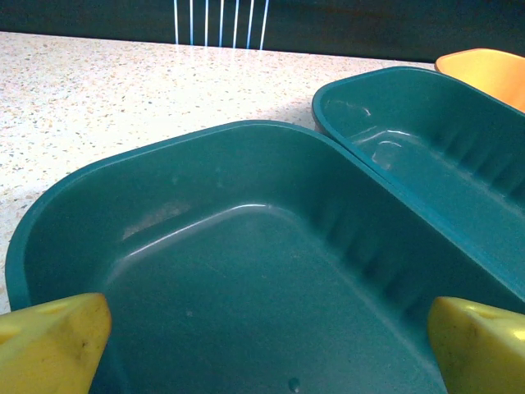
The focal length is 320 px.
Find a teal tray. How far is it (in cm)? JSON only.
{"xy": [164, 149], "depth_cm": 16.3}
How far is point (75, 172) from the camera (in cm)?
14.0
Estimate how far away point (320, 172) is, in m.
0.19
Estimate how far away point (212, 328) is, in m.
0.16
